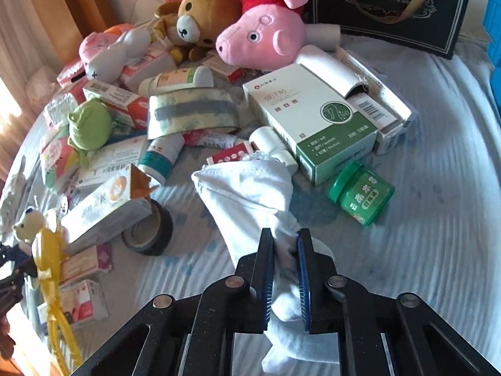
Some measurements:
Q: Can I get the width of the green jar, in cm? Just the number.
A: 4.3
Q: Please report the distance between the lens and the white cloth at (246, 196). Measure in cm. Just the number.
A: 14.0
